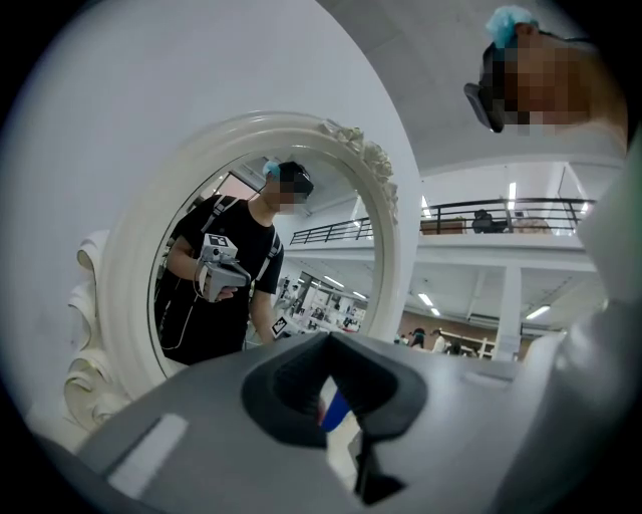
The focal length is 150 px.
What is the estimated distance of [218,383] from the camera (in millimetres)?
41

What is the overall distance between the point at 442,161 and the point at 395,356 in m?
4.238

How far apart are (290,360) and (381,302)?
369 millimetres

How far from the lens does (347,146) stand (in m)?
0.250

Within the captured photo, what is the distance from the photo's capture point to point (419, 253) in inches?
93.53

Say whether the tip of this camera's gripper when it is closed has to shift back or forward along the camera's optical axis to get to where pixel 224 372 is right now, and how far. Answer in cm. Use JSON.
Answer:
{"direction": "back", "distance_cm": 6.1}

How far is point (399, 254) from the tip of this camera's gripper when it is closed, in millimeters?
351

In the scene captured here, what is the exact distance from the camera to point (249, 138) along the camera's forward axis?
14.7 centimetres

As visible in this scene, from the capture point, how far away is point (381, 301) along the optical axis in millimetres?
387

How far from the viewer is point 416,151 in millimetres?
2855

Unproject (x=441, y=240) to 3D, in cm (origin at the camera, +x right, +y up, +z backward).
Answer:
(190.9, 28.6, -208.1)

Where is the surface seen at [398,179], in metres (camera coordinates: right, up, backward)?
(0.276, 0.292, -0.489)

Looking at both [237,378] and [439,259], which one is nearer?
[237,378]

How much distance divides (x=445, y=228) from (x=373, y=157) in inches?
115.61

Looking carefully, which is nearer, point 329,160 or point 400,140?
point 329,160

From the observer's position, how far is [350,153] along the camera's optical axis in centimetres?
26.4

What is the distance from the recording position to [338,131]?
0.748ft

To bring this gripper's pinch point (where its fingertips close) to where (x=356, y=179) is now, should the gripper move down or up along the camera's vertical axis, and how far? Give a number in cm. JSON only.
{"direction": "up", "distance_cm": 23.8}

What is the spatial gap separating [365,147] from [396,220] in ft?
0.639

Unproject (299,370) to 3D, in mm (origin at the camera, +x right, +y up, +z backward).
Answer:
(-14, -64, -73)

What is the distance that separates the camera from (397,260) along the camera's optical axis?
1.264ft

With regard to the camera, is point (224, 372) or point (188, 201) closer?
point (224, 372)

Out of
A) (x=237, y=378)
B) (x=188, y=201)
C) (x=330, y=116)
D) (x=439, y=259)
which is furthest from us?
(x=439, y=259)

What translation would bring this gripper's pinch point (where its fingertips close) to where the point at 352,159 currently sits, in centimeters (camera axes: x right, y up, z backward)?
(5.1, 25.7, -16.6)

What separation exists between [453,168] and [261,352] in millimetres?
4258

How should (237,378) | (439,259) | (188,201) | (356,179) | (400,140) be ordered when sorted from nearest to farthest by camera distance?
1. (237,378)
2. (188,201)
3. (356,179)
4. (400,140)
5. (439,259)

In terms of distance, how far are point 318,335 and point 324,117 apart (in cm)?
32.7
